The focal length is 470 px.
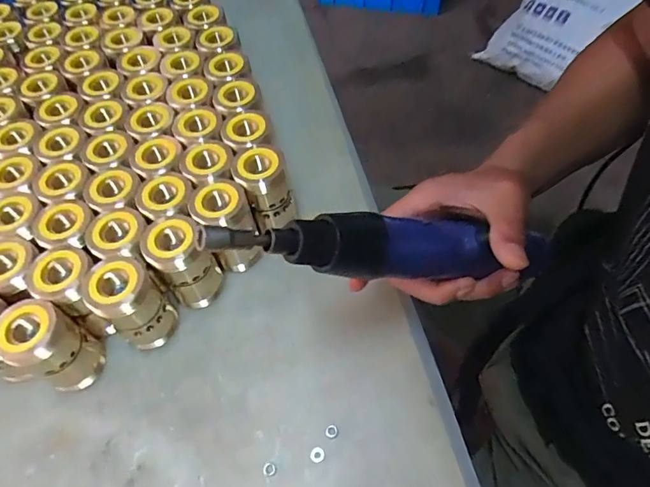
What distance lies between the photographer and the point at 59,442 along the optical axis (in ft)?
1.057

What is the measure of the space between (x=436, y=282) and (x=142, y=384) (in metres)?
0.222

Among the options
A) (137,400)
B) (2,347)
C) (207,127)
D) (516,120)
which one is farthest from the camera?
(516,120)

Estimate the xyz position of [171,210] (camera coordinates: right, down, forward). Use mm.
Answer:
(-110, -24, 337)

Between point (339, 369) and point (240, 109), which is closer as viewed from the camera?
point (339, 369)

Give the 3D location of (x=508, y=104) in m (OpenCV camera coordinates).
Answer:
(0.716, -0.542, 1.833)

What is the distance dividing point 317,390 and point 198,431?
8.6cm

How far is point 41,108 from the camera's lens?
0.403 meters

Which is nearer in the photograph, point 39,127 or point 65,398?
point 65,398

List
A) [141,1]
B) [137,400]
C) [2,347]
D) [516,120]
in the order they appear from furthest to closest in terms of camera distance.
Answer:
[516,120] > [141,1] > [137,400] > [2,347]

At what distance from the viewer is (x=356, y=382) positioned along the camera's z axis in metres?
0.326

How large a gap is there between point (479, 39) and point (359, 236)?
6.939 feet

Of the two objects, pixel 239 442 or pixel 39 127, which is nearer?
pixel 239 442

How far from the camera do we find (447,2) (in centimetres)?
214.9

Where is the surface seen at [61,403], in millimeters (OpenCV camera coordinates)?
(-189, 115, 336)

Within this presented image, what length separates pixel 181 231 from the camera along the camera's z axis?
1.079 feet

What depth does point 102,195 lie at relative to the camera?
34.9 centimetres

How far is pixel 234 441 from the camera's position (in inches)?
12.49

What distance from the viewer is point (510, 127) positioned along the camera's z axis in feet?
5.977

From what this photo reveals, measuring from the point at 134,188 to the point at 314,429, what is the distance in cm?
21.7

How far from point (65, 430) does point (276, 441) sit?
0.485 ft

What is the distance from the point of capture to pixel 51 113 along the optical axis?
40.5 centimetres

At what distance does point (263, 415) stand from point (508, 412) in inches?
10.17
